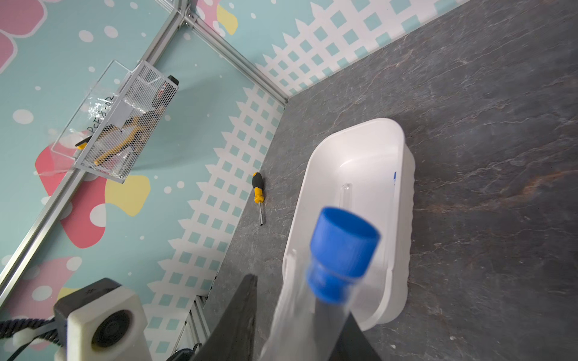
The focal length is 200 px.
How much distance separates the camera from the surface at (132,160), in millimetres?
approx. 459 mm
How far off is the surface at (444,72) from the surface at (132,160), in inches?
approx. 24.4 in
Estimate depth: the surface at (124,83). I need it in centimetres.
approx. 53.5 cm
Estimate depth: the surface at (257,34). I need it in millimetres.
approx. 624 mm
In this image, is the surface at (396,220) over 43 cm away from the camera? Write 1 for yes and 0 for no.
0
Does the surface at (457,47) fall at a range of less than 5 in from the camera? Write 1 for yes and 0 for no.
0
